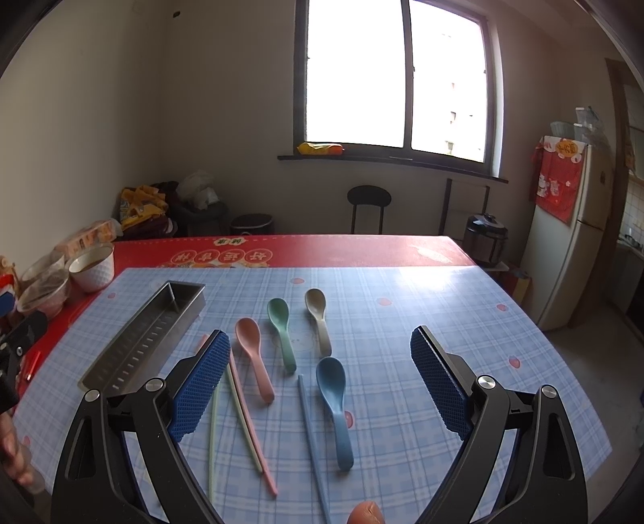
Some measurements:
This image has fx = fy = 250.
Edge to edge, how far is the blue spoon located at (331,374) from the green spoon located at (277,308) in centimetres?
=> ~3.2 centimeters
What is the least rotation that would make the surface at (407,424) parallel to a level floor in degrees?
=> ~0°
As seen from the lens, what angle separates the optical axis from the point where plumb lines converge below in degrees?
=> ~63°
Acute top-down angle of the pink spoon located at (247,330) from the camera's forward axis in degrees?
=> ~20°
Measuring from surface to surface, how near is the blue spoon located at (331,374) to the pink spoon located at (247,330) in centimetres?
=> ~5.6 centimeters
